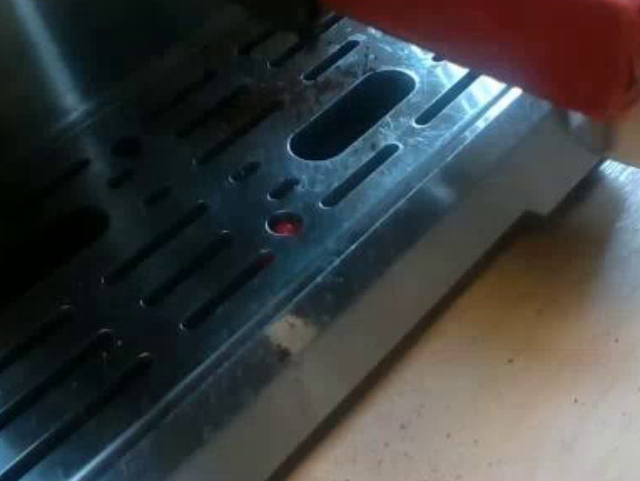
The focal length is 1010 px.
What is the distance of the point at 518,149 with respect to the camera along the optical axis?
0.331 m

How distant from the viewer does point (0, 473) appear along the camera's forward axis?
9.56 inches

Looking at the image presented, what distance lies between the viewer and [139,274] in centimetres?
29.0

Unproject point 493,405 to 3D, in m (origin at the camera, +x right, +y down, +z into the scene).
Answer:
(0.055, 0.052, 0.315)

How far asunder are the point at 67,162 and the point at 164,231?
5.0 centimetres

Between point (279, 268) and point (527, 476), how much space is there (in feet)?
0.313

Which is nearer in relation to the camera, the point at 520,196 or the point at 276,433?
the point at 276,433

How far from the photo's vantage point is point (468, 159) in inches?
12.58

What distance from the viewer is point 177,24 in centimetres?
37.7

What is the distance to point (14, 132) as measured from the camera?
33.3 centimetres

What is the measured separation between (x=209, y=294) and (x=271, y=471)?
52 millimetres

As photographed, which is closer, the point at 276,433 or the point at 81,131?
the point at 276,433

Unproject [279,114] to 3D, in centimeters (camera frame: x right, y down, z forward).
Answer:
(-1.3, -4.2, 34.5)

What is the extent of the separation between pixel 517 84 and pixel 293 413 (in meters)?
0.163

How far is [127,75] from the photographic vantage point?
14.40 inches

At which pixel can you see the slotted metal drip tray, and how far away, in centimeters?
(161, 296), 28.7 centimeters

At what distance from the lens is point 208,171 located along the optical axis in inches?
12.78

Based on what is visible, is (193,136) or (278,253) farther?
(193,136)

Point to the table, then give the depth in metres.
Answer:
(562, 446), 0.302 metres
